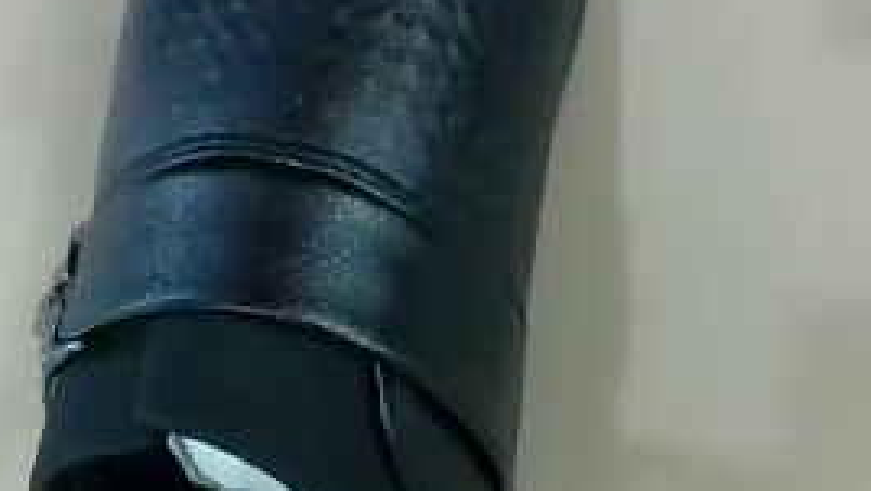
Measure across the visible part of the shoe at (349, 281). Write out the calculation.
True span ≈ 7.0 cm
Edge pixels: (71, 257), (527, 297)
Span in pixels = √((527 - 71)² + (297 - 257)²) = 458 px
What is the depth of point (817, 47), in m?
0.197
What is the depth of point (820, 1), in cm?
19.5
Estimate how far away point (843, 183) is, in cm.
20.1
